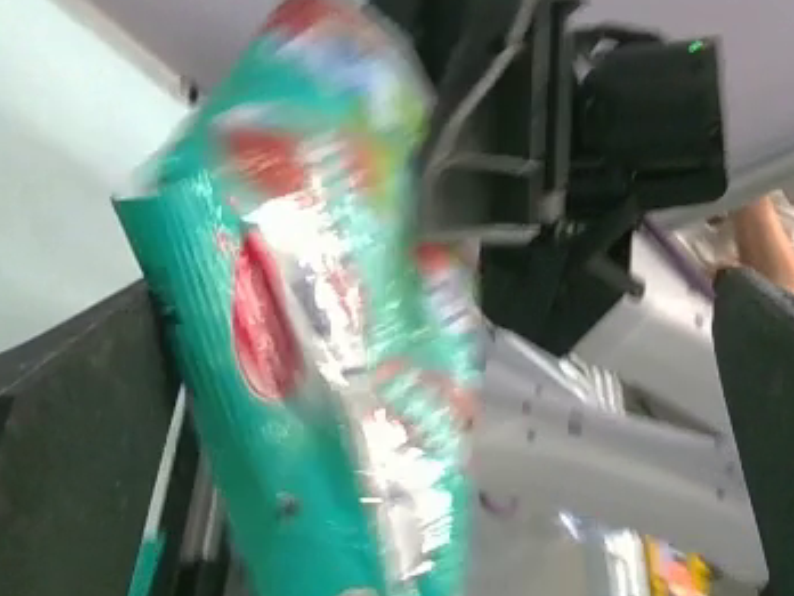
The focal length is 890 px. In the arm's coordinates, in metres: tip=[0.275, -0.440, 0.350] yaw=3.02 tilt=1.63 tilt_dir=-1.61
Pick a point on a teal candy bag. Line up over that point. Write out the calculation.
Teal candy bag: at (325, 334)
Spot straight below the gripper: (311, 345)
Offset right in the image ≈ 0.004 m
Offset up in the image ≈ 0.005 m
Image right, in the arm's axes = (cos(yaw), sin(yaw)) = (cos(3.02), sin(3.02)) = (-0.993, 0.121)
Image up, in the arm's axes = (-sin(yaw), cos(yaw)) = (-0.121, -0.993)
Move = offset right × image right + offset up × image up = 0.004 × (-0.993, 0.121) + 0.005 × (-0.121, -0.993) = (-0.005, -0.004) m
New position = tip + move = (0.275, -0.440) + (-0.005, -0.004) = (0.270, -0.444) m
Distance to move = √((-0.005)² + (-0.004)²) = 0.006 m
Already lined up (within 0.02 m)? 0.006 < 0.02, so yes
